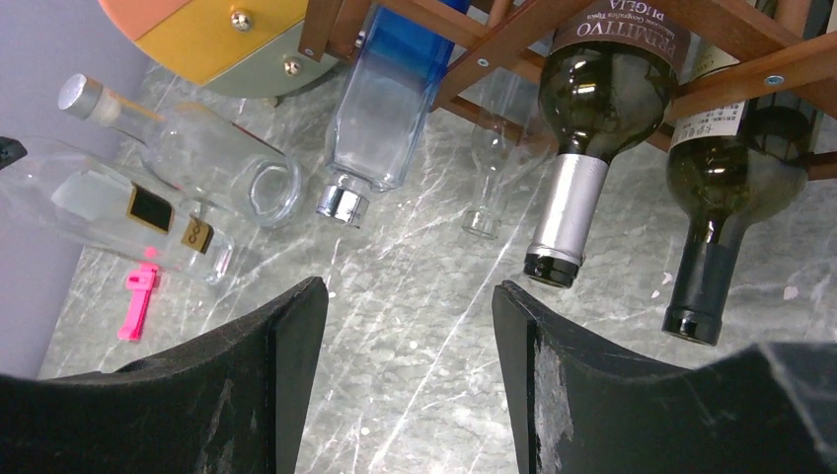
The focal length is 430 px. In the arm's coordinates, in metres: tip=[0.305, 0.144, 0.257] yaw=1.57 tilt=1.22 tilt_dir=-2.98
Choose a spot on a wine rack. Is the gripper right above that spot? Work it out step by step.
Wine rack: at (786, 63)
Spot straight below the gripper: (539, 339)
Gap right in the picture ≈ 0.150 m
Gap up in the picture ≈ 0.107 m
Picture right, in the arm's axes = (cos(yaw), sin(yaw)) = (cos(1.57), sin(1.57)) = (0.001, 1.000)
Picture up, in the arm's axes = (-sin(yaw), cos(yaw)) = (-1.000, 0.001)
Move = gap right × picture right + gap up × picture up = 0.150 × (0.001, 1.000) + 0.107 × (-1.000, 0.001) = (-0.107, 0.150) m
New position = tip + move = (0.305, 0.144) + (-0.107, 0.150) = (0.198, 0.294) m
Length of the move = √((-0.107)² + 0.150²) = 0.184 m
Lined up (within 0.02 m)? 0.184 ≥ 0.02, so no
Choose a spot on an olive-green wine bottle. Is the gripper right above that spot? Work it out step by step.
Olive-green wine bottle: at (736, 173)
Spot straight below the gripper: (539, 339)
Gap right in the picture ≈ 0.138 m
Gap up in the picture ≈ 0.083 m
Picture right, in the arm's axes = (cos(yaw), sin(yaw)) = (cos(1.57), sin(1.57)) = (0.001, 1.000)
Picture up, in the arm's axes = (-sin(yaw), cos(yaw)) = (-1.000, 0.001)
Move = gap right × picture right + gap up × picture up = 0.138 × (0.001, 1.000) + 0.083 × (-1.000, 0.001) = (-0.083, 0.138) m
New position = tip + move = (0.305, 0.144) + (-0.083, 0.138) = (0.222, 0.282) m
Length of the move = √((-0.083)² + 0.138²) = 0.161 m
Lined up (within 0.02 m)? 0.161 ≥ 0.02, so no
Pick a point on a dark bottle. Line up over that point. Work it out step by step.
Dark bottle: at (617, 56)
Spot straight below the gripper: (539, 339)
Gap right in the picture ≈ 0.081 m
Gap up in the picture ≈ 0.123 m
Picture right, in the arm's axes = (cos(yaw), sin(yaw)) = (cos(1.57), sin(1.57)) = (0.001, 1.000)
Picture up, in the arm's axes = (-sin(yaw), cos(yaw)) = (-1.000, 0.001)
Move = gap right × picture right + gap up × picture up = 0.081 × (0.001, 1.000) + 0.123 × (-1.000, 0.001) = (-0.123, 0.081) m
New position = tip + move = (0.305, 0.144) + (-0.123, 0.081) = (0.182, 0.225) m
Length of the move = √((-0.123)² + 0.081²) = 0.147 m
Lined up to begin with (within 0.02 m)? 0.147 ≥ 0.02, so no
